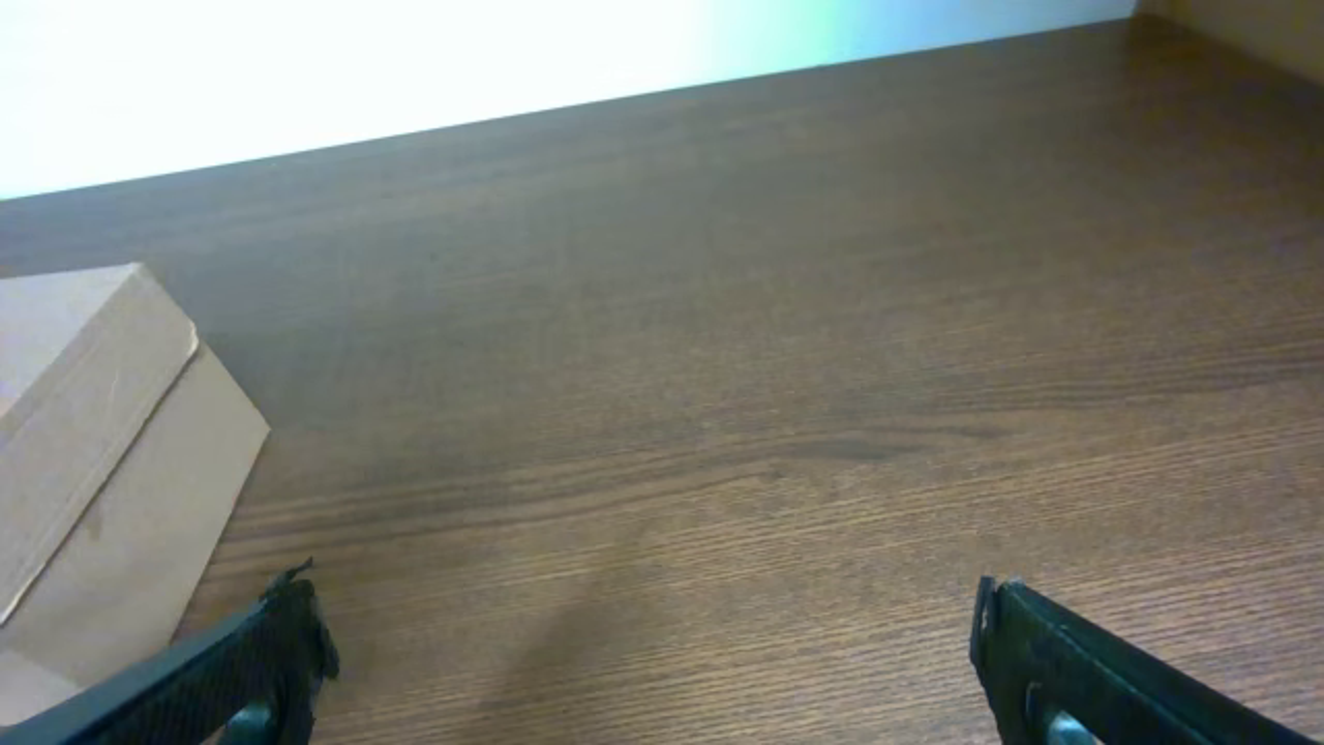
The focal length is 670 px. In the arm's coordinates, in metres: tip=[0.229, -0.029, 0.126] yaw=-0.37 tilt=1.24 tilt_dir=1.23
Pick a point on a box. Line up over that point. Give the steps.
Box: at (131, 421)
Where the gripper would land: below the picture
Offset right in the picture: about -0.199 m
Offset up in the picture: about 0.116 m
Picture right, in the arm's axes = (cos(yaw), sin(yaw)) = (cos(-0.37), sin(-0.37)) = (0.932, -0.362)
Picture up, in the arm's axes = (-sin(yaw), cos(yaw)) = (0.362, 0.932)
Move = offset right * picture right + offset up * picture up = -0.199 * (0.932, -0.362) + 0.116 * (0.362, 0.932) = (-0.143, 0.180) m
Goal = tip + move = (0.229, -0.029) + (-0.143, 0.180) = (0.086, 0.151) m
Length of the move = sqrt((-0.143)^2 + 0.180^2) = 0.230 m
Lined up before moving (within 0.02 m)? 0.230 >= 0.02, so no
